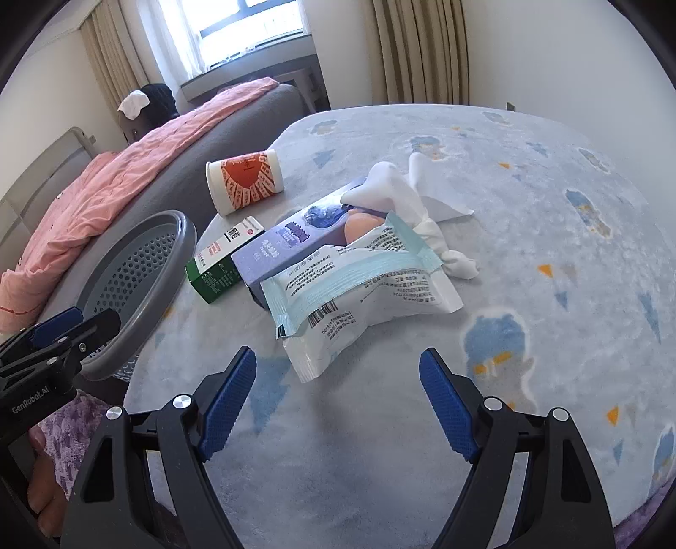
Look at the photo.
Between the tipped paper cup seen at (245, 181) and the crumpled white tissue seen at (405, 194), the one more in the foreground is the crumpled white tissue.
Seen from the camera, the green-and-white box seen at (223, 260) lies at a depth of 7.8 inches.
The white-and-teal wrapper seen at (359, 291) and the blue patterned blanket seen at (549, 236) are 7.8 inches apart.
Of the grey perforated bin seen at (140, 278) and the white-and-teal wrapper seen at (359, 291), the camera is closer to the white-and-teal wrapper.
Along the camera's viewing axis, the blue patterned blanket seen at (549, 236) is 7.1 inches out.
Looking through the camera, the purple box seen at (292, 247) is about 7.2 inches away.
